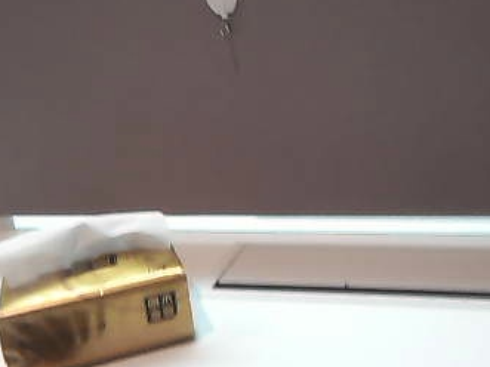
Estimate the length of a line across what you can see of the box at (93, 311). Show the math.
Physical span ≈ 7.2 cm
Opposite edges: (81, 265), (106, 360)
Span in pixels = √((106 − 81)² + (360 − 265)²) = 98 px
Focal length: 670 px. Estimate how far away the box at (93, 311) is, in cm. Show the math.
Distance from the camera = focal length × physical span / span in pixels = 670 × 7.2 / 98 = 49.2 cm
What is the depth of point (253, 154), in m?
0.69
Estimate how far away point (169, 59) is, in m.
0.68
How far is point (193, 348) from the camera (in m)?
0.51
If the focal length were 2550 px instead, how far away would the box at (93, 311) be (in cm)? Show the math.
Distance from the camera = focal length × physical span / span in pixels = 2550 × 7.2 / 98 = 187.3 cm
